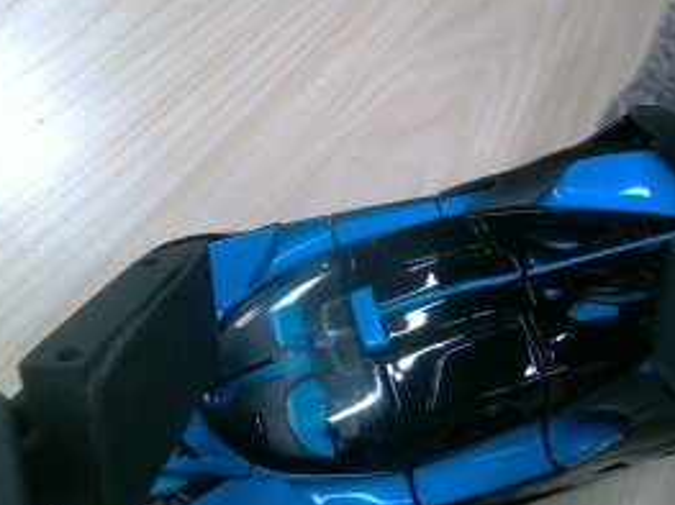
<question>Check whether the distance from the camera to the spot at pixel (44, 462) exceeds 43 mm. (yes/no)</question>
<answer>yes</answer>
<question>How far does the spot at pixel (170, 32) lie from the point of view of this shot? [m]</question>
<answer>0.203 m</answer>
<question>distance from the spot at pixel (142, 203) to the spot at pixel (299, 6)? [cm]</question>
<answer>10.1 cm</answer>
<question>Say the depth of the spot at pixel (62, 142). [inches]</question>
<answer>6.8 in</answer>
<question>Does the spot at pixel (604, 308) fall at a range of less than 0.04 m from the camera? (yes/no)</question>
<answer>no</answer>
